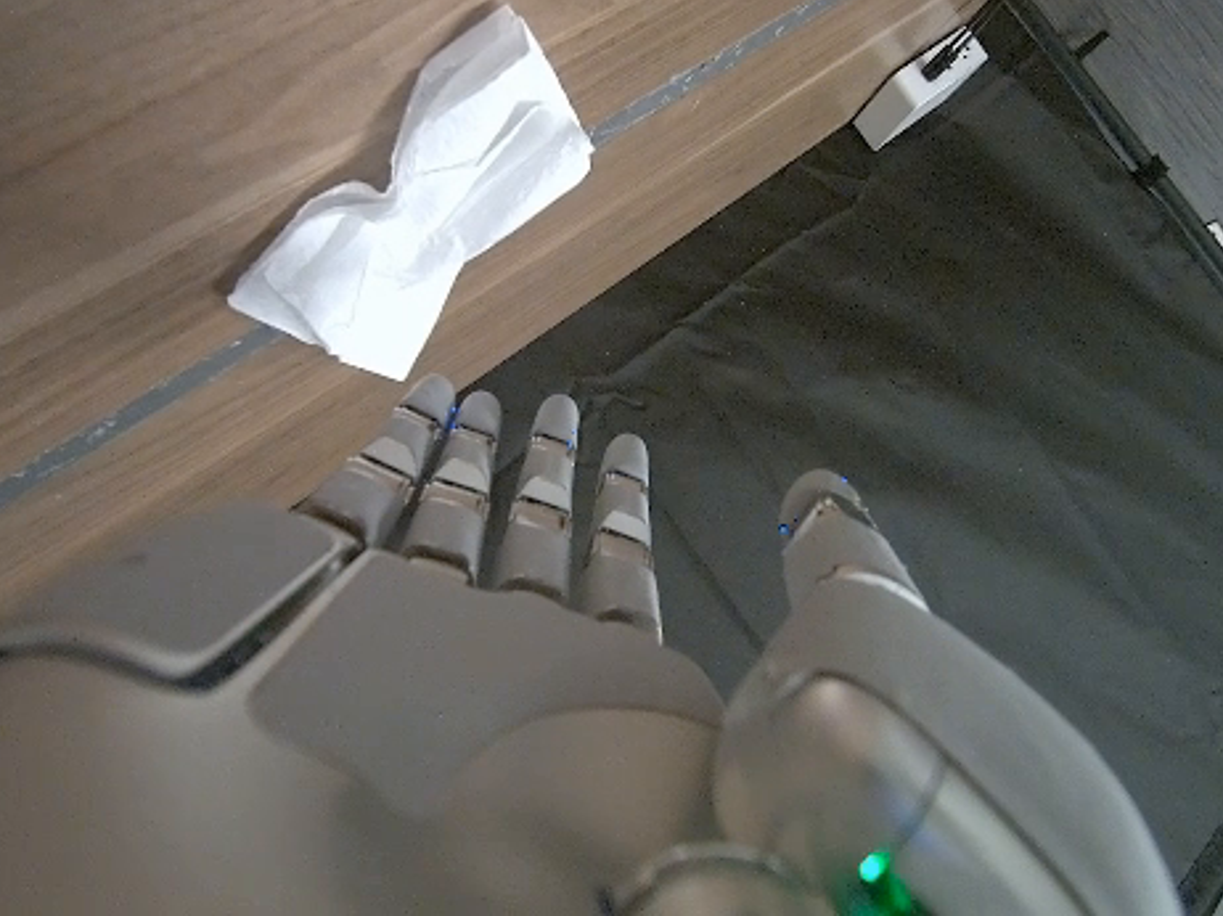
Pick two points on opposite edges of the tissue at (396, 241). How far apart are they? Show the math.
True size: about 14.2 cm
Edges: (307, 342), (552, 67)
Size in pixels = sqrt((552 - 307)^2 + (342 - 67)^2) = 368 px
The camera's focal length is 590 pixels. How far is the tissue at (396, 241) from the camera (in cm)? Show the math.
Depth = focal length * true size / size in pixels = 590 * 14.2 / 368 = 22.8 cm
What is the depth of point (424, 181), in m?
0.22
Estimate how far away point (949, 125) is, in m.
0.70
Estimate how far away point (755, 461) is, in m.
0.58
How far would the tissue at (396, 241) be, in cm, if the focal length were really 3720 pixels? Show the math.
Depth = focal length * true size / size in pixels = 3720 * 14.2 / 368 = 143.5 cm
